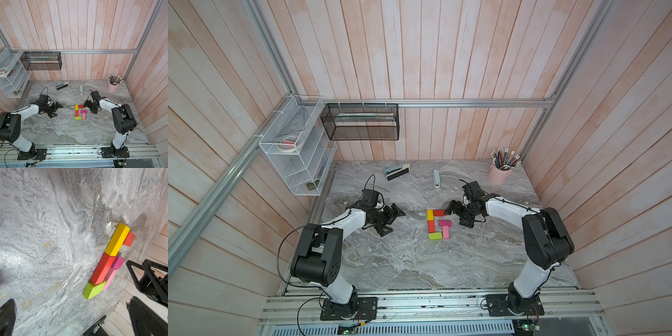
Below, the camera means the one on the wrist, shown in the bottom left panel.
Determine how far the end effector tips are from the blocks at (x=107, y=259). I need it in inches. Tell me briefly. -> The blocks at (x=107, y=259) lies roughly 5.4 in from the fingertips.
